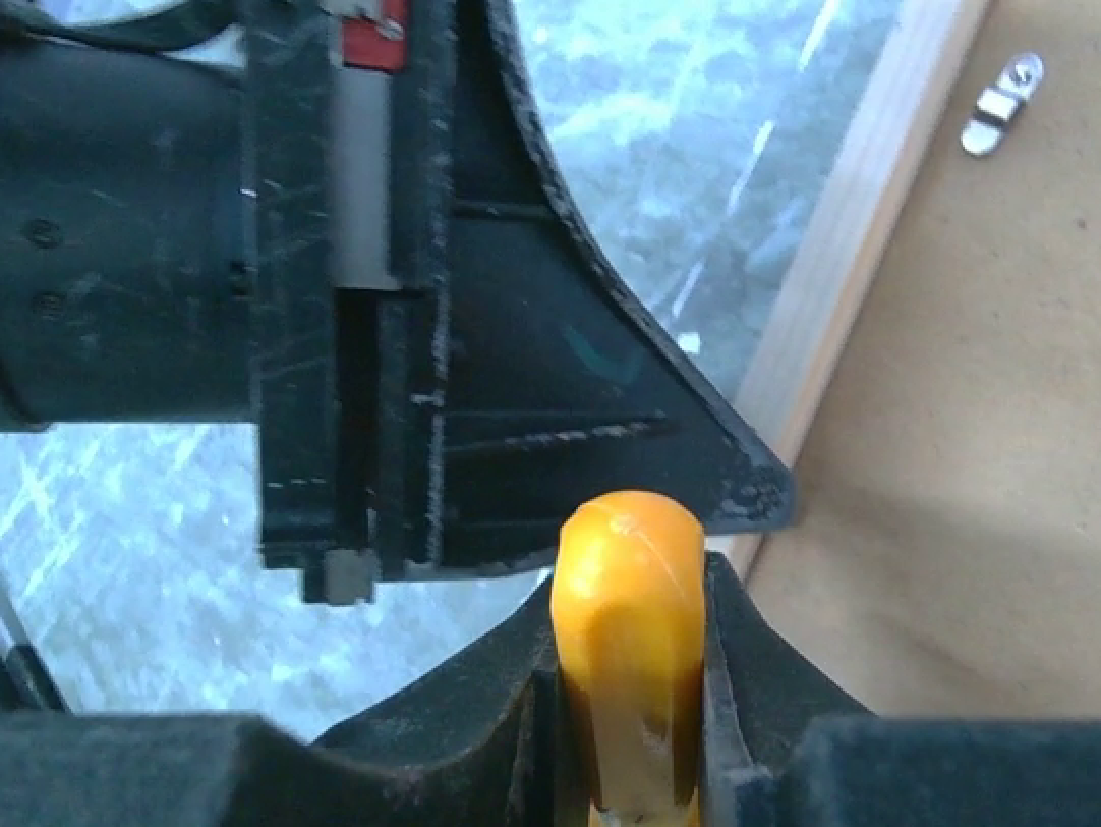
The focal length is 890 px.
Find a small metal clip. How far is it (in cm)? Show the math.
Position in the image: (1000, 102)
Endpoints: (967, 152), (1035, 53)
Span in pixels = √((1035 − 967)² + (152 − 53)²) = 120 px
Real span ≈ 2.5 cm
Distance = focal length × real span ÷ span in pixels = 890 × 2.5 ÷ 120 = 18.5 cm
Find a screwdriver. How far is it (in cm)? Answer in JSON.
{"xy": [627, 616], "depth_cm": 8.3}
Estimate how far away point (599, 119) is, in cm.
26.3
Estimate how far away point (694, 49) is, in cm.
24.8
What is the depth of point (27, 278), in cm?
11.4
